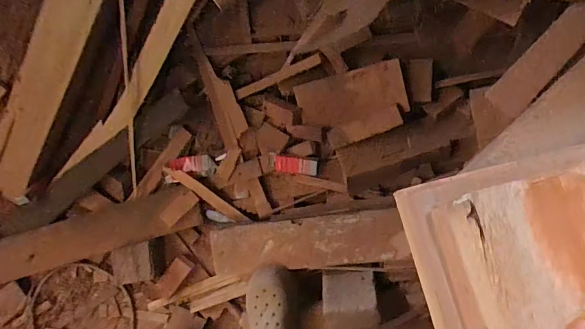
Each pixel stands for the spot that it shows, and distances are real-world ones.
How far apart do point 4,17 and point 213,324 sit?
3.300 feet

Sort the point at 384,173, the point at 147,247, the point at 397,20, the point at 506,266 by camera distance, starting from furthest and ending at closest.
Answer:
the point at 147,247
the point at 384,173
the point at 397,20
the point at 506,266

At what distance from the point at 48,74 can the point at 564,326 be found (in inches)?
47.13

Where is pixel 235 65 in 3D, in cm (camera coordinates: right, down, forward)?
(-14.2, -24.7, 104.9)

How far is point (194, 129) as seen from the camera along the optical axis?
110.7 cm

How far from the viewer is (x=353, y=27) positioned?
930 millimetres

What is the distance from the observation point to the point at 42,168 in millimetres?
1106

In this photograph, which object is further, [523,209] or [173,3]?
[173,3]

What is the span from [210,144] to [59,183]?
449 mm

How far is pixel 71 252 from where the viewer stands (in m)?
1.139

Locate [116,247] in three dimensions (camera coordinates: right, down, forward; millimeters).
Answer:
(-461, 219, 1107)

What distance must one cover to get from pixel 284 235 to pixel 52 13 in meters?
0.818

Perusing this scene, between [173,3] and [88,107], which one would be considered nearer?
[173,3]

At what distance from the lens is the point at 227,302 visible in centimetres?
108.6

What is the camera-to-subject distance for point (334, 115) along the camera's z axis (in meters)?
0.989

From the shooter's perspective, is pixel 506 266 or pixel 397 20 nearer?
pixel 506 266

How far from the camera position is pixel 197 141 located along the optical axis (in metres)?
1.111

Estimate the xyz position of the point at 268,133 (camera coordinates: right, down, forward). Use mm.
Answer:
(-61, -77, 1057)

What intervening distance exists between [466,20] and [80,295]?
116.3 cm

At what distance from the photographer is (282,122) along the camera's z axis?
3.433 feet

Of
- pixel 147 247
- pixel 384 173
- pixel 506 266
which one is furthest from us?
pixel 147 247

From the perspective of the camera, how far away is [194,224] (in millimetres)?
1106

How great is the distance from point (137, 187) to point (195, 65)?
35.3cm
